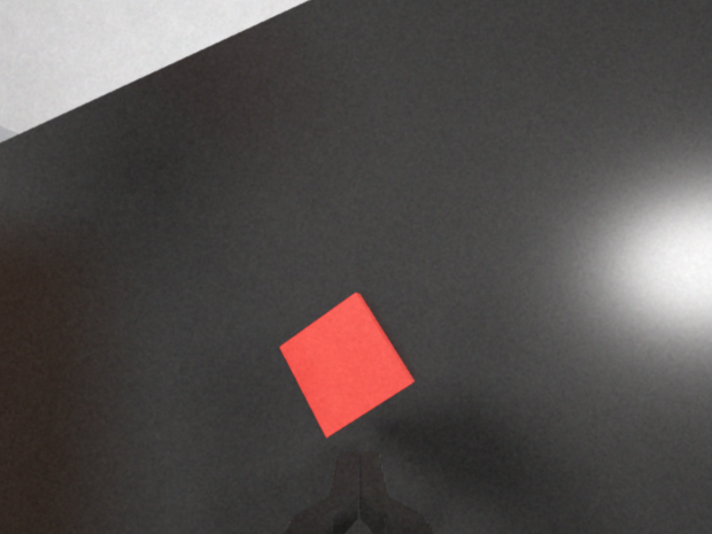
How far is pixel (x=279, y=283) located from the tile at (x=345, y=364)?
5.8 cm

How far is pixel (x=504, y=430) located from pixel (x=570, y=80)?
15.7 cm

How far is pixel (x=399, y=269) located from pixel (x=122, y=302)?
18.0 cm

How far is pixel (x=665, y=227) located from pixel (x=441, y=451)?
13.0 cm

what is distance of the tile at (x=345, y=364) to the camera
17.3 cm

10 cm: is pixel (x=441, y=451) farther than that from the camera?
yes

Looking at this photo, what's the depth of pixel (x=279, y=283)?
19.8 cm

